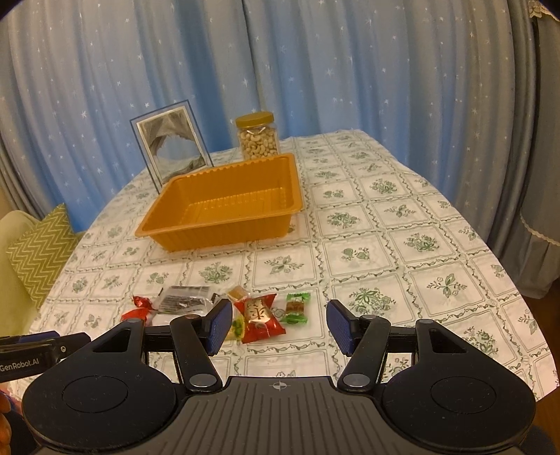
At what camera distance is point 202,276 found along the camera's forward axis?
0.366 m

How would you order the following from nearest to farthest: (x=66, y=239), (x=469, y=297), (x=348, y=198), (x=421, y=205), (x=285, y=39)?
1. (x=469, y=297)
2. (x=421, y=205)
3. (x=348, y=198)
4. (x=285, y=39)
5. (x=66, y=239)

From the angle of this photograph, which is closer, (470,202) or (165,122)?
(165,122)

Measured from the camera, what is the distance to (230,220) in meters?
0.357

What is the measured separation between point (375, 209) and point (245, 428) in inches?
16.83

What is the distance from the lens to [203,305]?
29.4 cm

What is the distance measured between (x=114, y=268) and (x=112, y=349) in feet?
1.428

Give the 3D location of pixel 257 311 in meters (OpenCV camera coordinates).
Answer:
(-0.023, 0.071, 0.262)

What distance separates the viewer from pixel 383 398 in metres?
0.048

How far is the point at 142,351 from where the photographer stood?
6.7cm

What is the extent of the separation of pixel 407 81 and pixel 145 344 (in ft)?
3.519

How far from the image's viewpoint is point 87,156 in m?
0.844

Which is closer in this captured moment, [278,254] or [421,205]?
[278,254]

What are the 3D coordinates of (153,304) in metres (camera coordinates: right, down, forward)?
(-0.167, 0.083, 0.310)

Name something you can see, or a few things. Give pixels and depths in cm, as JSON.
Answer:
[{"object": "orange plastic tray", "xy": [224, 228], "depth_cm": 37.8}, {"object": "green candy", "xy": [296, 308], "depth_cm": 27.8}, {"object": "red wrapped bar", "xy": [259, 313], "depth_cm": 26.0}]

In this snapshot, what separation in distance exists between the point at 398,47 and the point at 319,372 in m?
1.025

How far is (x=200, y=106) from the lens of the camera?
0.820 meters

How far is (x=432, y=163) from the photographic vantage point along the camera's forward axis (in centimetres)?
86.3
